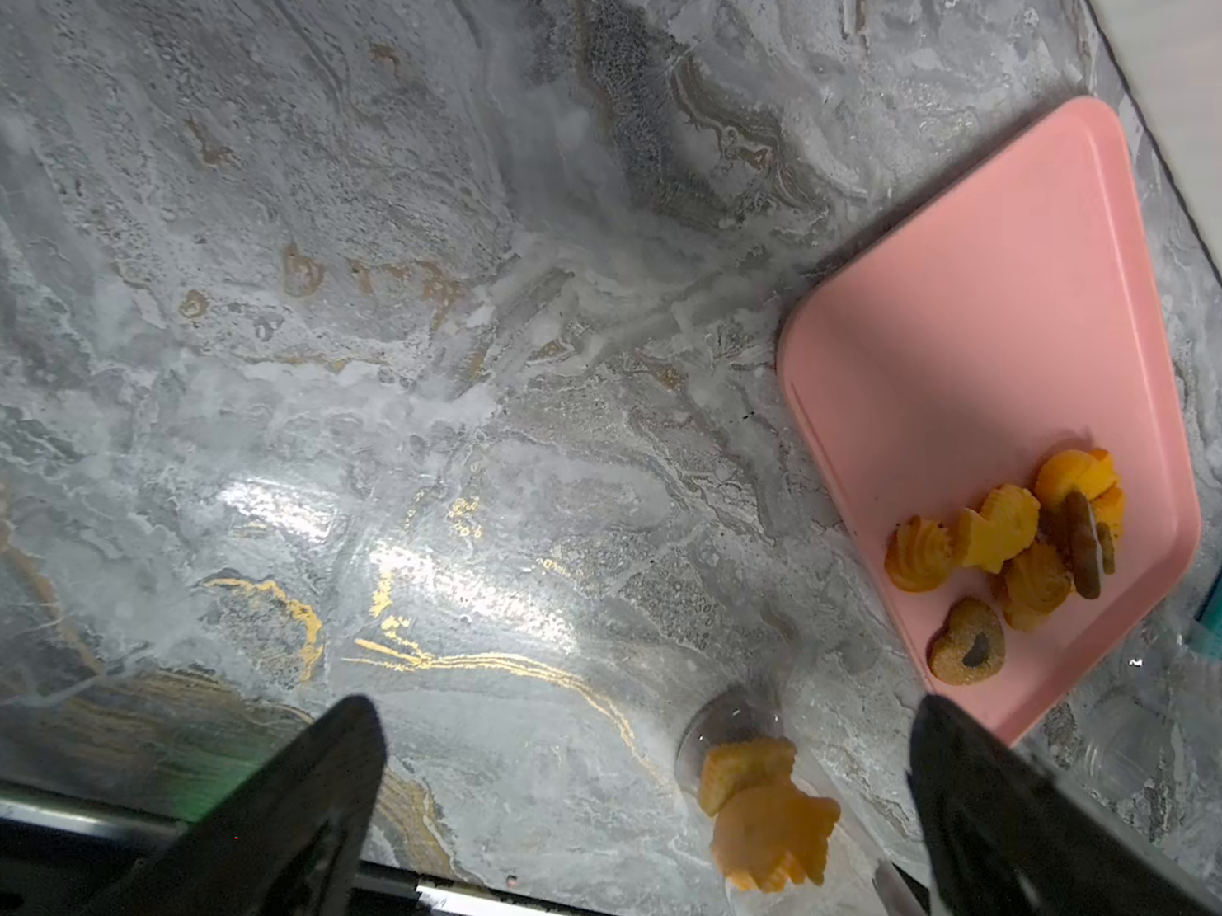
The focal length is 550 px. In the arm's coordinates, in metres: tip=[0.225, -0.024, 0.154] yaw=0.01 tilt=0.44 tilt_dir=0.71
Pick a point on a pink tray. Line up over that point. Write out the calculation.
Pink tray: pixel (976, 350)
Going straight down, the gripper lands at: (529, 487)
Offset right in the image ~ 0.229 m
Offset up in the image ~ 0.047 m
Image right, in the arm's axes = (cos(yaw), sin(yaw)) = (cos(0.01), sin(0.01)) = (1.000, 0.010)
Image up, in the arm's axes = (-sin(yaw), cos(yaw)) = (-0.010, 1.000)
Move = offset right * image right + offset up * image up = 0.229 * (1.000, 0.010) + 0.047 * (-0.010, 1.000) = (0.229, 0.049) m
Goal = tip + move = (0.225, -0.024) + (0.229, 0.049) = (0.454, 0.025) m
Length of the move = sqrt(0.229**2 + 0.049**2) = 0.234 m
Lined up to begin with (within 0.02 m)? 0.234 >= 0.02, so no
